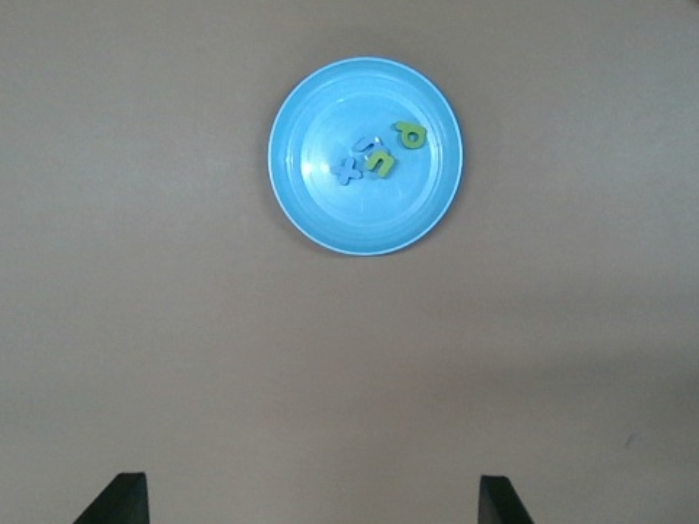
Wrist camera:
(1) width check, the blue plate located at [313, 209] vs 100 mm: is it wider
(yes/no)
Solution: yes
